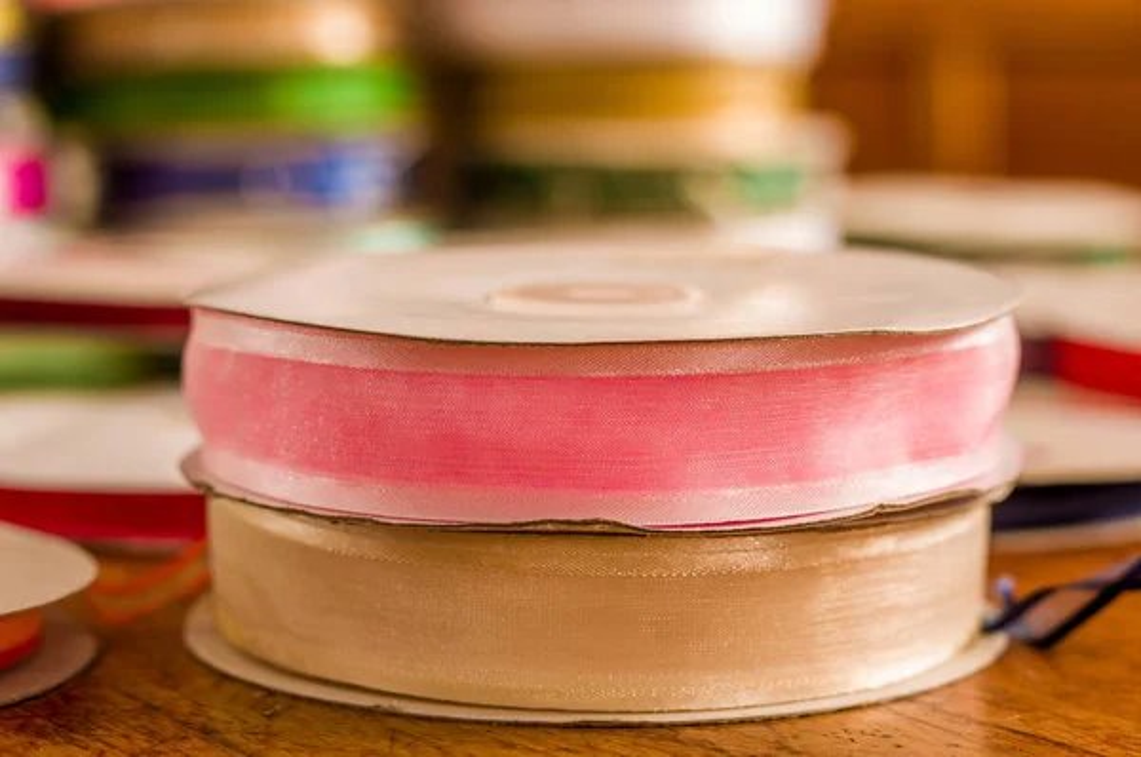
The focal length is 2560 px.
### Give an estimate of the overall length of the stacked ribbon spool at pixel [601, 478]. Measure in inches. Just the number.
4.9

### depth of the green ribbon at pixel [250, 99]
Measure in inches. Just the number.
31.5

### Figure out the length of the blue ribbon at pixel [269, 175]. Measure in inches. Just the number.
3.8

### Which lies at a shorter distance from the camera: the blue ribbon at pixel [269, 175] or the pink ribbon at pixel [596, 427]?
pink ribbon

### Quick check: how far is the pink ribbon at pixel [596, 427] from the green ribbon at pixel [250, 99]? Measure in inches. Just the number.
17.5

